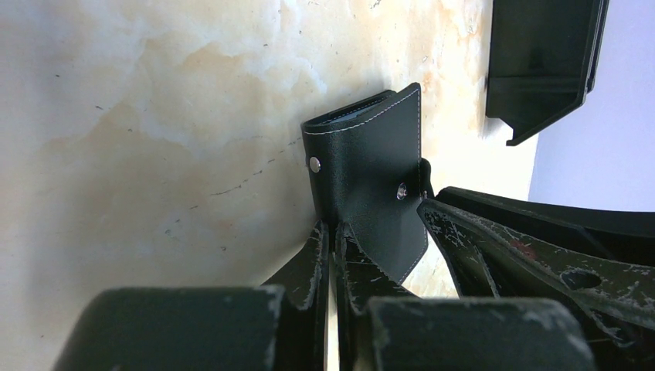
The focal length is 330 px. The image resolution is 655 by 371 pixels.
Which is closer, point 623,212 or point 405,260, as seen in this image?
point 623,212

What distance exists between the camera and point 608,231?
107 mm

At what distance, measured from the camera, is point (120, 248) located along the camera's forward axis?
89 mm

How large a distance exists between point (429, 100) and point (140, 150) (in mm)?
185

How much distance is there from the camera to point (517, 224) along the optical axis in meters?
0.133

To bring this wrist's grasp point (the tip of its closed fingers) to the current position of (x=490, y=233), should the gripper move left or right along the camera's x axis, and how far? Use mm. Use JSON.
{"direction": "right", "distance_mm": 60}

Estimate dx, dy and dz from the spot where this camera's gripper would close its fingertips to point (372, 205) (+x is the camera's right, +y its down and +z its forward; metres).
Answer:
(0.019, -0.010, 0.008)

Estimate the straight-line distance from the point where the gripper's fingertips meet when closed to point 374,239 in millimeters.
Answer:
27

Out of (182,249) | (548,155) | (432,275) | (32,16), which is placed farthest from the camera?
(548,155)

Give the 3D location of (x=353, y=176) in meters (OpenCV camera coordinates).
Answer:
(0.009, -0.004, 0.141)

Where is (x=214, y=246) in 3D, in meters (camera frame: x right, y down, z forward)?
(-0.040, 0.020, 0.111)

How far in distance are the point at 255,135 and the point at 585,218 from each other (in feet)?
0.396

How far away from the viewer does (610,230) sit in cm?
10.7

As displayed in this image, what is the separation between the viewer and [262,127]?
119mm

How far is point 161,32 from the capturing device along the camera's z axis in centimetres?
8.9

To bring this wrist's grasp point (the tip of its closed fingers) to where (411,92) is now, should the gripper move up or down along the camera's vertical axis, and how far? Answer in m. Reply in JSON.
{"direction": "up", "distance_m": 0.065}

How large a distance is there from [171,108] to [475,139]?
0.290m

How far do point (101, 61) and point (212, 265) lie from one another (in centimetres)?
6.7

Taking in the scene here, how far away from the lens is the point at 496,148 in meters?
0.385

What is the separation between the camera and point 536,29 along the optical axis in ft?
0.921

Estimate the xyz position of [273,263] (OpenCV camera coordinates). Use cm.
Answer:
(-2.4, 3.1, 13.4)

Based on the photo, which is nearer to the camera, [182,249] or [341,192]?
[182,249]

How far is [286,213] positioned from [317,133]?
0.035 m

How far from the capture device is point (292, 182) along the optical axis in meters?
0.135

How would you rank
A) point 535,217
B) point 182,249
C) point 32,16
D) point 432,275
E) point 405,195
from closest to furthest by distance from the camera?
point 32,16
point 182,249
point 535,217
point 405,195
point 432,275

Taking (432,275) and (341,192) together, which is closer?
(341,192)

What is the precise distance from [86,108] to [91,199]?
22 mm
